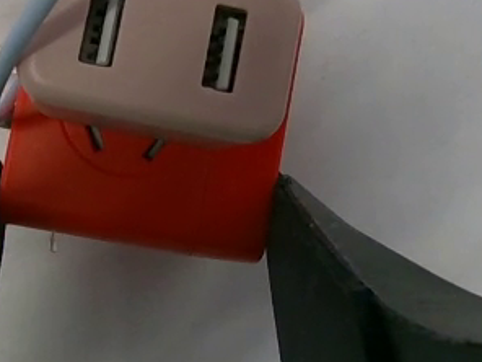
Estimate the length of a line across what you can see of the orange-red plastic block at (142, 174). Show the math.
True span ≈ 5.6 cm
Endpoints: (7, 155), (271, 192)
Apparent span = √((271 - 7)² + (192 - 155)²) = 267 px
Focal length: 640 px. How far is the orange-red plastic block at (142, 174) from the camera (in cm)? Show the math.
Distance from the camera = focal length × true span / apparent span = 640 × 5.6 / 267 = 13.4 cm
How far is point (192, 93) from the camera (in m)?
0.11
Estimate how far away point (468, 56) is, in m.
0.21
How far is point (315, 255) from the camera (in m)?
0.10
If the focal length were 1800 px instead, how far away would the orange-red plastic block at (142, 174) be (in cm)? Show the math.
Distance from the camera = focal length × true span / apparent span = 1800 × 5.6 / 267 = 37.8 cm
